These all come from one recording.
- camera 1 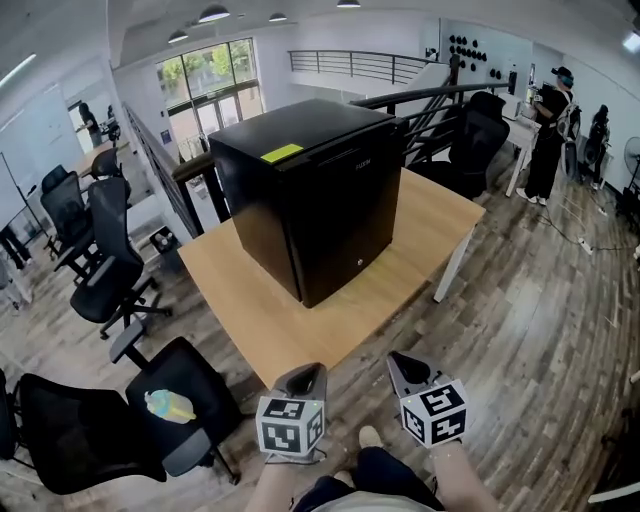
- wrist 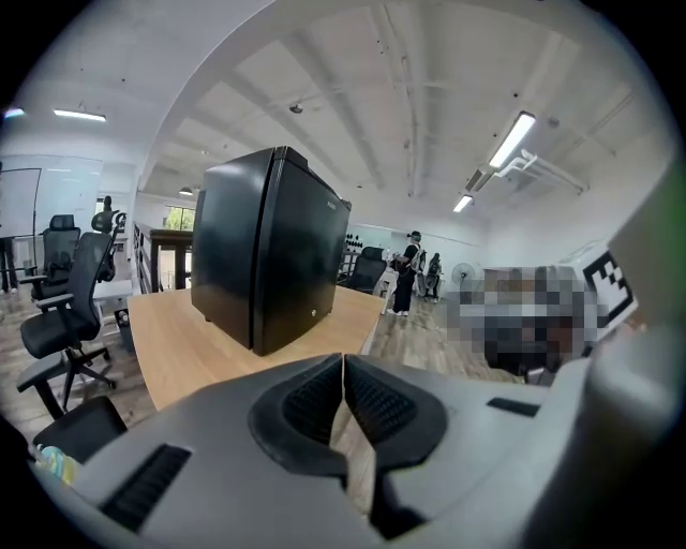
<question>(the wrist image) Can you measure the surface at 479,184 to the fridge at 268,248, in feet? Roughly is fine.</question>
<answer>13 feet</answer>
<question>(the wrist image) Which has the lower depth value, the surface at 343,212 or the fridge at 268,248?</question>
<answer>the fridge at 268,248</answer>
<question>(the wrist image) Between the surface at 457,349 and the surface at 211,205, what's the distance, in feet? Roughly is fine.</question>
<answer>10 feet</answer>
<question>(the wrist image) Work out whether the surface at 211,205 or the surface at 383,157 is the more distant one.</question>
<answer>the surface at 383,157</answer>
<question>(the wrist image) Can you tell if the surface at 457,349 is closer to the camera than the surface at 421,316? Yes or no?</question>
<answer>yes</answer>
